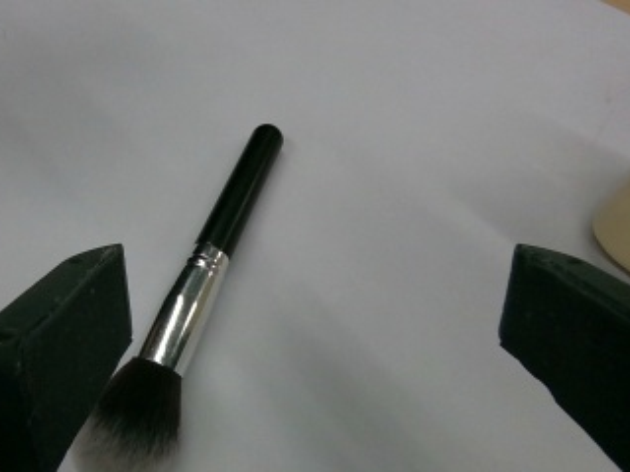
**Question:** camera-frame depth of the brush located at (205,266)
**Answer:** 0.166 m

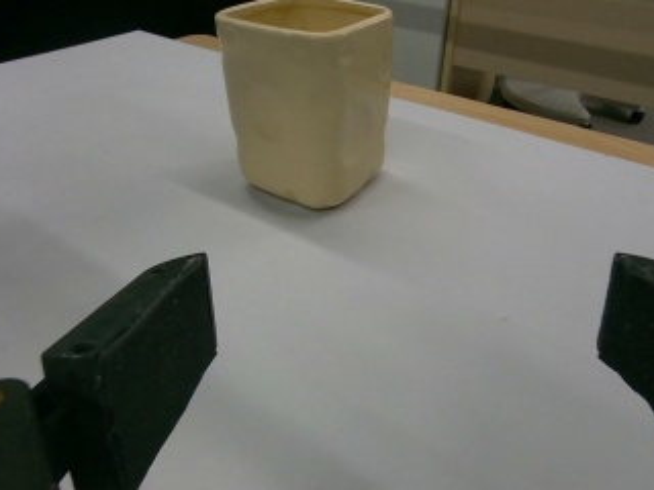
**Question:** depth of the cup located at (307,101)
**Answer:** 0.239 m

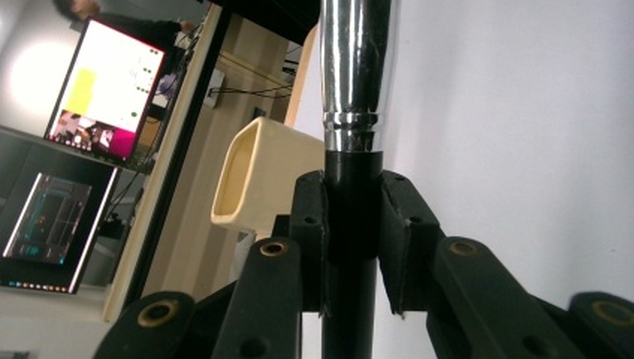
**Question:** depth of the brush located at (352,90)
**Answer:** 0.074 m

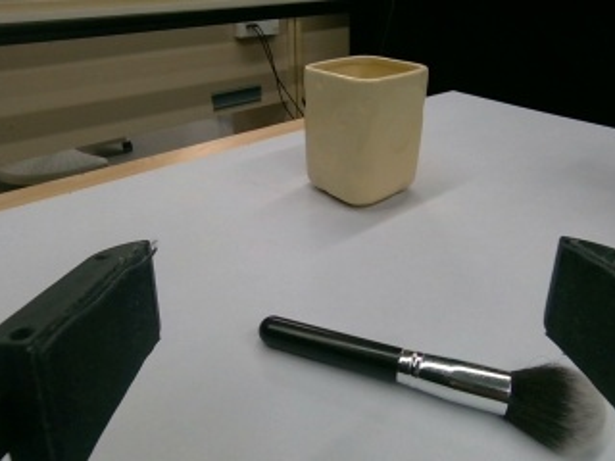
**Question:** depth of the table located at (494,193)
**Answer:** 0.389 m

